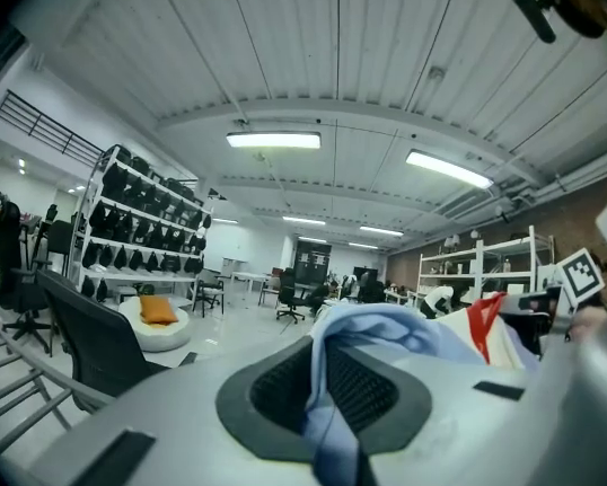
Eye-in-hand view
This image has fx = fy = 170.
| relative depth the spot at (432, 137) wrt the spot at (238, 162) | -1.73 m |
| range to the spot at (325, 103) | 1.52 m |
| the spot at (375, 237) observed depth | 4.53 m |
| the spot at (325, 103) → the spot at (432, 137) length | 1.21 m |
